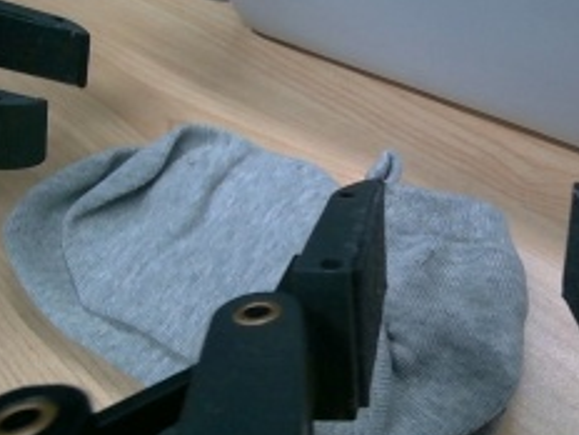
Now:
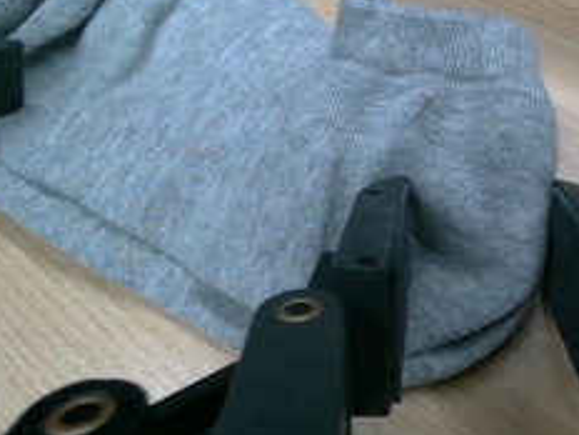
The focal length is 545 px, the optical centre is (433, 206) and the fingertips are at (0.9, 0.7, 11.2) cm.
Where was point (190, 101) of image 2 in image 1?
[242, 254]
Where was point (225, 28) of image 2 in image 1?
[267, 195]
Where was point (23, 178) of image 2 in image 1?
[100, 316]
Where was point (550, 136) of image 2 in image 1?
[522, 281]
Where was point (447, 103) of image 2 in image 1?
[445, 256]
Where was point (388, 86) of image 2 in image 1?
[399, 242]
